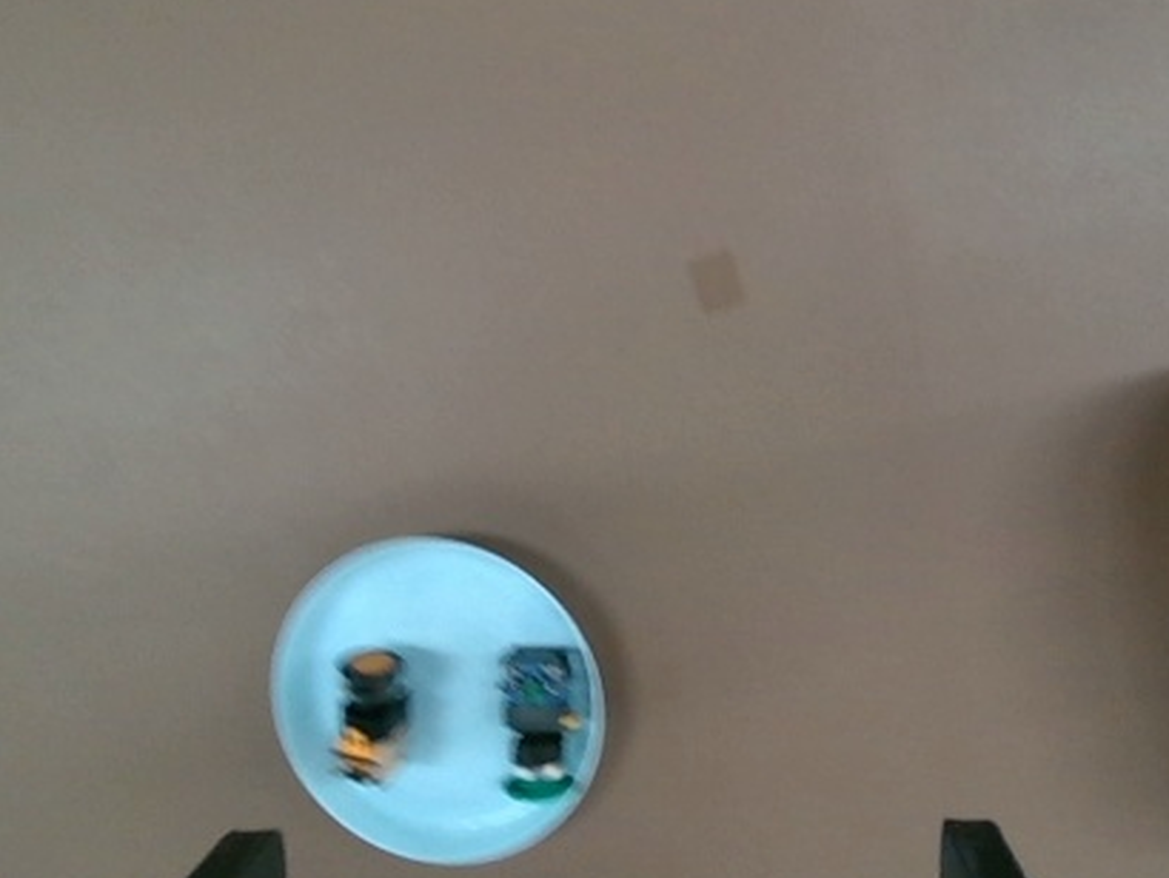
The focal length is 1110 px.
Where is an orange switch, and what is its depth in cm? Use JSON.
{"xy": [369, 708], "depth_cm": 58.6}
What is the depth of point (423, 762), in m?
0.623
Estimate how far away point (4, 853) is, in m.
0.667
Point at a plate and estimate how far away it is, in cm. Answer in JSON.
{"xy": [443, 588], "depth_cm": 60.9}
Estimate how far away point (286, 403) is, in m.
0.611
